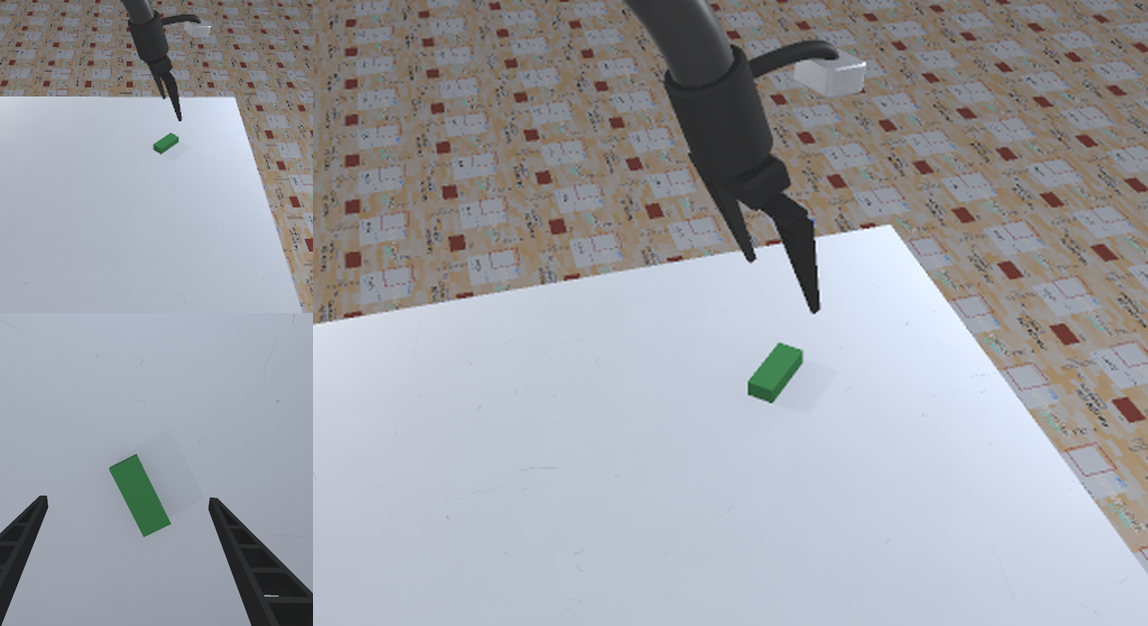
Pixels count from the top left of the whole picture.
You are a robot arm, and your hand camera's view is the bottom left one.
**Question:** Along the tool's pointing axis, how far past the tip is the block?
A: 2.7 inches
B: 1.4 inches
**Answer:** A

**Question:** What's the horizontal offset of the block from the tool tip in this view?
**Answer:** right 0.3 inches

